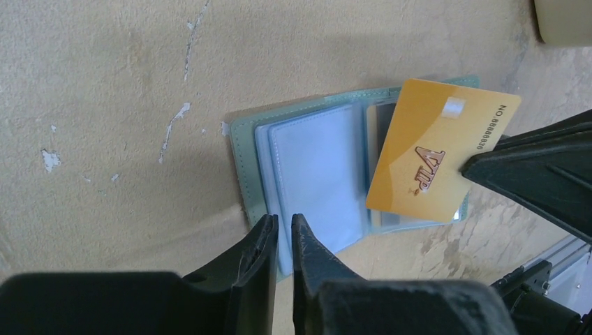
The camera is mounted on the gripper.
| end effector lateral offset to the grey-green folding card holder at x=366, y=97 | 4.8 cm right |
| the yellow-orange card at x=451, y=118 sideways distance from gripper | 8.4 cm right |
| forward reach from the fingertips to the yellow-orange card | 3.9 cm |
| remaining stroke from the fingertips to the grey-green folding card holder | 7.5 cm |
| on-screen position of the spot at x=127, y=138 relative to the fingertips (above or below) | above |
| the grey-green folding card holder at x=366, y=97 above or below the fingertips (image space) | above |
